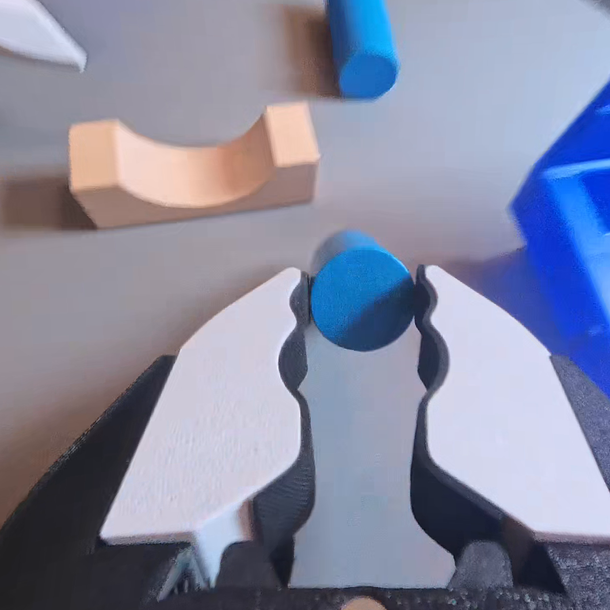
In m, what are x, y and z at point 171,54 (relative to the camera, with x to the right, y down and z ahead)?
(-0.064, -0.127, 0.244)

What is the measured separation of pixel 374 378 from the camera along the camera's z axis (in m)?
0.18

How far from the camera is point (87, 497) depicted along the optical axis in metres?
0.07

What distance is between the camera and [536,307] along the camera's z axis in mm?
195

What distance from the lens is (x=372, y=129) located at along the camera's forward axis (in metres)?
0.23

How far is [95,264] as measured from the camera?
7.90 inches

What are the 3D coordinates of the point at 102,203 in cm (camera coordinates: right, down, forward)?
(-7.5, -3.9, 18.9)

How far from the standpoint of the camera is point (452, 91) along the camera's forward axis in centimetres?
24.1

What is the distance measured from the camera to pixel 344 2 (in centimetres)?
22.7

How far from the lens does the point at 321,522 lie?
164 mm

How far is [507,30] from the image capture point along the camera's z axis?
259mm

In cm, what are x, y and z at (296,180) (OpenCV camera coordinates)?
(-0.2, -5.2, 19.5)
